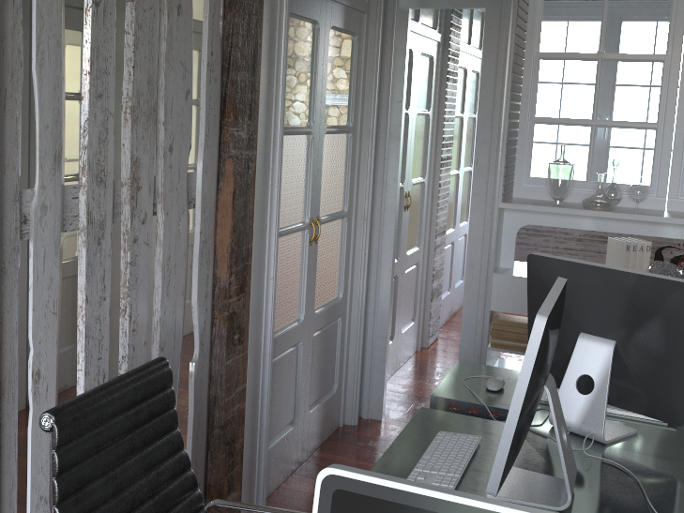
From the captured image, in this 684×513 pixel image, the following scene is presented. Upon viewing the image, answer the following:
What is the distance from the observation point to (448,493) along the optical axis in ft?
2.99

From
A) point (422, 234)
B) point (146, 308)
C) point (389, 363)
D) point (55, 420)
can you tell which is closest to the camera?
point (55, 420)

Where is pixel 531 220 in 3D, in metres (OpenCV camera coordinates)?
(0.95, -0.18, 4.24)

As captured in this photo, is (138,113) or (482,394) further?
(482,394)

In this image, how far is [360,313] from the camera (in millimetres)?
4262

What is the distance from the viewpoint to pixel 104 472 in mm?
1696

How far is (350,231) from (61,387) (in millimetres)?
1834

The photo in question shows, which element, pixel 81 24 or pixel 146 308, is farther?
pixel 81 24

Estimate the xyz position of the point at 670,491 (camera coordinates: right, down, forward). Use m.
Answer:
(0.80, 0.57, 2.11)

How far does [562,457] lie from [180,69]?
150cm

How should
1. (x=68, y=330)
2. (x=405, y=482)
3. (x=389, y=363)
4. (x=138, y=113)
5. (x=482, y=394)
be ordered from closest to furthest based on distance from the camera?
(x=405, y=482)
(x=138, y=113)
(x=482, y=394)
(x=68, y=330)
(x=389, y=363)

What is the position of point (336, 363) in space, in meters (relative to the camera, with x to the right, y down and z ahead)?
(-0.03, 0.53, 4.20)

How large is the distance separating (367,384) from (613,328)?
218cm

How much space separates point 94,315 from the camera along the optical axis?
2.18m

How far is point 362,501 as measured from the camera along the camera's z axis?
0.94 metres

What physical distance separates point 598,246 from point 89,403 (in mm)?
6589

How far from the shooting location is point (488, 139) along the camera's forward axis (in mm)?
4052

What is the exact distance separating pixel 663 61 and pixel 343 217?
1.71 metres

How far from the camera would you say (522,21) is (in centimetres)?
407

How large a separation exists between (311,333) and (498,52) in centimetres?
160

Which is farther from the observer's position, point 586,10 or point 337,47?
point 586,10

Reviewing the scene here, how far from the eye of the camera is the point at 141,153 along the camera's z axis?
2.30 meters

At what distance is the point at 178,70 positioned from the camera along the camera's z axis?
2.44m
